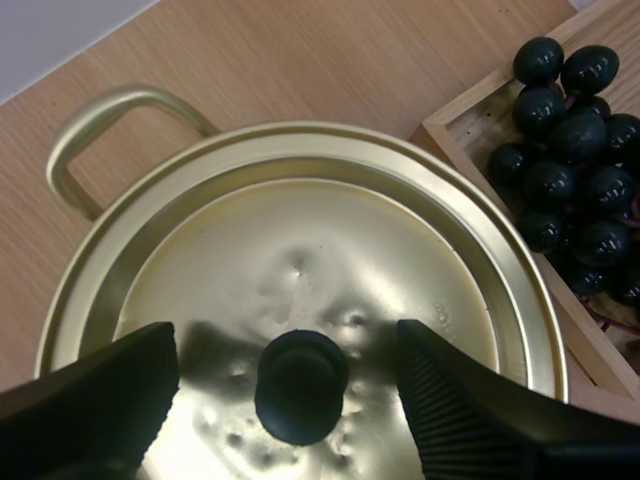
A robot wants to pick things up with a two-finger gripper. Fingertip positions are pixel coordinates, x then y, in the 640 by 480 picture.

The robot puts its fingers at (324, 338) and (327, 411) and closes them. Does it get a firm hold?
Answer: No

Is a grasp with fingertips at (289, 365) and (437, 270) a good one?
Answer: No

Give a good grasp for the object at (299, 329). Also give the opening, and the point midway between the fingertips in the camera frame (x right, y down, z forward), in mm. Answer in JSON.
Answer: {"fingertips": [[227, 346], [383, 393]], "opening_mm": 50, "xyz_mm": [-7, 40, 120]}

